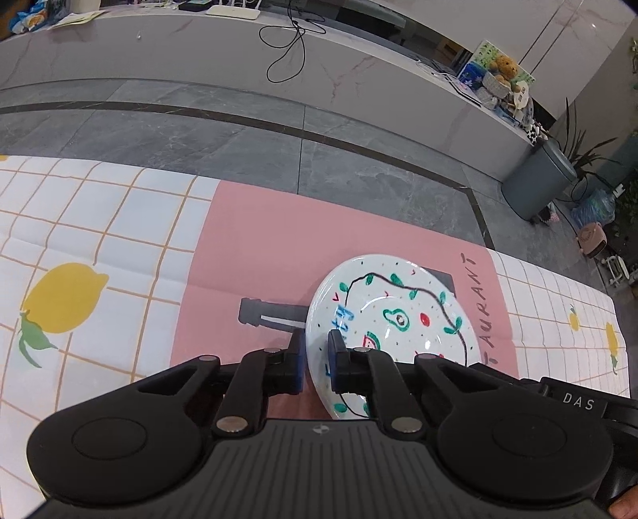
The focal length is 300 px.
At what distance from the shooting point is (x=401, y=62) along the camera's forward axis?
92.2 cm

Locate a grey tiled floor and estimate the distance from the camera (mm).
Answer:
[239, 119], 867 mm

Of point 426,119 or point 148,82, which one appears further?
point 426,119

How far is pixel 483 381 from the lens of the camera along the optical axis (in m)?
0.073

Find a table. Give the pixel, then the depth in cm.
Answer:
[80, 208], 16.2 cm

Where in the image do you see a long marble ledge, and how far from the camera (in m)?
[199, 52], 0.792 m

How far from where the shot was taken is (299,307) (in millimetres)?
184

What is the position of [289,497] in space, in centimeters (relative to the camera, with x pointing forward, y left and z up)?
(3.9, 0.5, -3.9)

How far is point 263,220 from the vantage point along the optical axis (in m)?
0.209

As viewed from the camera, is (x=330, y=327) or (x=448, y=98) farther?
(x=448, y=98)

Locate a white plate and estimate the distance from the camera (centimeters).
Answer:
(393, 319), 19.4 centimeters

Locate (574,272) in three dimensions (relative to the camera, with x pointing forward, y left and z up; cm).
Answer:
(122.0, -143.5, -3.1)

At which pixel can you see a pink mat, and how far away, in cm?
(255,248), 19.6 cm

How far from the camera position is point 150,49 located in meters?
0.737

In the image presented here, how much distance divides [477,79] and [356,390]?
4.863ft

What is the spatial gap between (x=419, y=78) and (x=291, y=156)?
1.948ft

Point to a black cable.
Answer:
(288,48)

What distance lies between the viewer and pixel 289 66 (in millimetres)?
878

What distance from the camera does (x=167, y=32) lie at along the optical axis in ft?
2.283

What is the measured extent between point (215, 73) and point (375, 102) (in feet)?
2.024

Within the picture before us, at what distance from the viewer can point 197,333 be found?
0.509 feet

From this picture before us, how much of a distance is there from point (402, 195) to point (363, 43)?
646mm

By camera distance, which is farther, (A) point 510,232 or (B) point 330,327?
(A) point 510,232
